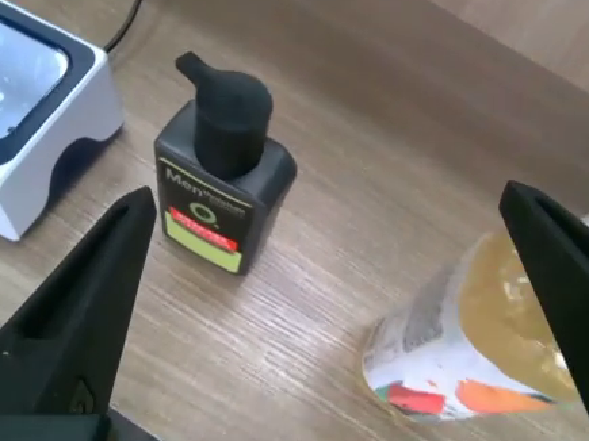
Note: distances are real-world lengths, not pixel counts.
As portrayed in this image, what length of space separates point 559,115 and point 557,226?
431 millimetres

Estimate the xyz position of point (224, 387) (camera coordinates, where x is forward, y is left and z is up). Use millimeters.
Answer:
(273, 43, -104)

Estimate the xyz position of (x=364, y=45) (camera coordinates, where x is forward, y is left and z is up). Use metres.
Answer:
(0.430, -0.069, 0.172)

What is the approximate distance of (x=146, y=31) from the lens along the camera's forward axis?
1.217 feet

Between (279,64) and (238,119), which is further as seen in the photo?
(279,64)

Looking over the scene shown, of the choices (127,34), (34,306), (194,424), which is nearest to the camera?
(34,306)

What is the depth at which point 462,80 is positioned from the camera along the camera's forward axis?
1.460 ft

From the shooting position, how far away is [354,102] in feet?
1.30

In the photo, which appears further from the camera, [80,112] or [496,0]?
[496,0]

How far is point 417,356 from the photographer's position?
0.23 metres

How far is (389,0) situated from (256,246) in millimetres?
353

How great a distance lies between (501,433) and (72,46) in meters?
0.38

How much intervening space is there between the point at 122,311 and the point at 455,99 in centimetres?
40.8

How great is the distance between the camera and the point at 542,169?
418 mm

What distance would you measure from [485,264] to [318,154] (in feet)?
0.65

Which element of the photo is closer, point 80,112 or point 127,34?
point 80,112

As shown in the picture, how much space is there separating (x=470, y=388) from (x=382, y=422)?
9.7 centimetres

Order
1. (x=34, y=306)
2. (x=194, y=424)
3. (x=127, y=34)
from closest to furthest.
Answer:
(x=34, y=306) < (x=194, y=424) < (x=127, y=34)

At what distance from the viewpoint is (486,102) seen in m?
0.44

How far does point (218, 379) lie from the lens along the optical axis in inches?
10.82

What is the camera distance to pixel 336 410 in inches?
11.03

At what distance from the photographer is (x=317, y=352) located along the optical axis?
295 mm

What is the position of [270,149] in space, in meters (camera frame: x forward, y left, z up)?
(0.227, 0.012, 0.037)
